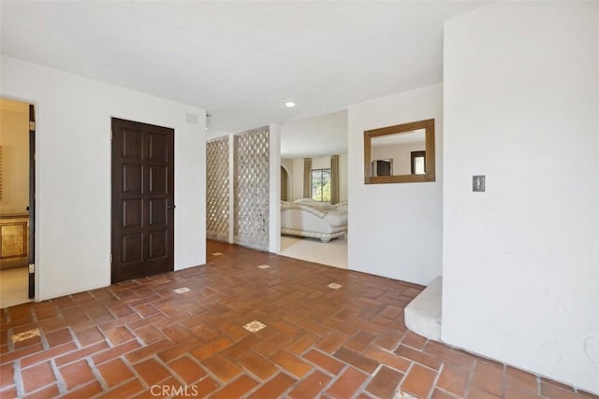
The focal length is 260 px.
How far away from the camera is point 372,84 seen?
2.83m

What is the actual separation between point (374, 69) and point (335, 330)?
2331 millimetres

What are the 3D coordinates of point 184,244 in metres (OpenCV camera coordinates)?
(-1.56, 0.61, 3.55)

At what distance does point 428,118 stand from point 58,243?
13.2ft

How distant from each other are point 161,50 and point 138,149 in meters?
1.39

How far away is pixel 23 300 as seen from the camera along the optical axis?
2.46m

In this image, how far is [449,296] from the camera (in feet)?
5.80

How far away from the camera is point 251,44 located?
6.75ft

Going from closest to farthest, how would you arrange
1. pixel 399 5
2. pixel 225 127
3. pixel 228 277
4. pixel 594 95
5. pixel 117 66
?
1. pixel 594 95
2. pixel 399 5
3. pixel 117 66
4. pixel 228 277
5. pixel 225 127

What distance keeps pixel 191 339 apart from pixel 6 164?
3.98 metres

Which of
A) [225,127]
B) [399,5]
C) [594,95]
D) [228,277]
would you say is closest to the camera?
[594,95]

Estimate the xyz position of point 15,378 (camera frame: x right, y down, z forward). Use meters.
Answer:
(-1.54, 0.97, 1.41)

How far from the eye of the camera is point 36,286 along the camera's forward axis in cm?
244

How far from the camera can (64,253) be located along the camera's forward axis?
259 centimetres

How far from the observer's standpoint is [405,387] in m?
1.38

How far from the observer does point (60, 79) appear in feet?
8.32

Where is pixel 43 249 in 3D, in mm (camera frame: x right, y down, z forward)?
(-2420, 478, 2469)

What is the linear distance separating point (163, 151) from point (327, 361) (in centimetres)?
302

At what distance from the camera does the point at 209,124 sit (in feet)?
15.0

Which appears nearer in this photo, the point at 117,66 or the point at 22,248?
the point at 117,66

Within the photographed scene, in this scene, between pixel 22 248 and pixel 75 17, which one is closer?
pixel 75 17

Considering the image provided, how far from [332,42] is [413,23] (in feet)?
1.89
